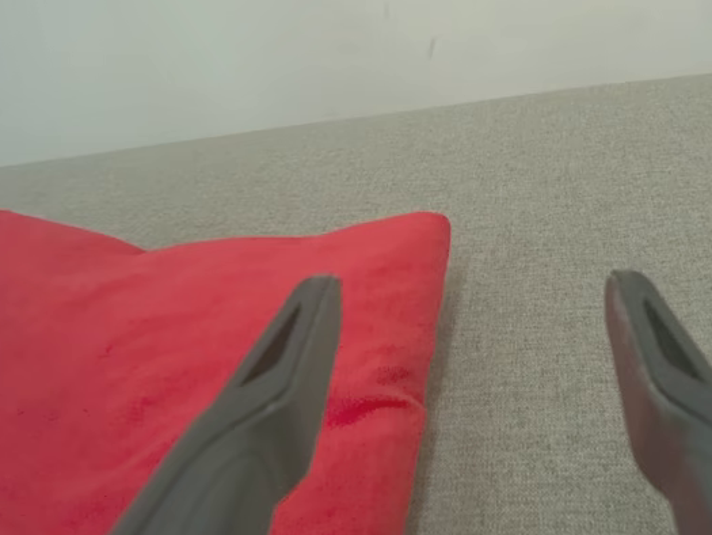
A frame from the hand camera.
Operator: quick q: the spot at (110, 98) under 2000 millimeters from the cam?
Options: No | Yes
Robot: Yes
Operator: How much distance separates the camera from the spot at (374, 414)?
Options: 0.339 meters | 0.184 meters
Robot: 0.184 meters
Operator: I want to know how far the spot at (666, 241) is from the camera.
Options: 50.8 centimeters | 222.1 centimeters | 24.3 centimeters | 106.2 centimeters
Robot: 24.3 centimeters
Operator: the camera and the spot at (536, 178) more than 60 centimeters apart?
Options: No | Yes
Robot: No
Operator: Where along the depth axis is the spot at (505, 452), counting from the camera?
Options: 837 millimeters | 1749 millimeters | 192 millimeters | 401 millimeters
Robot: 192 millimeters
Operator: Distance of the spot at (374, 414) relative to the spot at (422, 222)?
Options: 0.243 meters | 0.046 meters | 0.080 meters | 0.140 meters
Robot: 0.080 meters
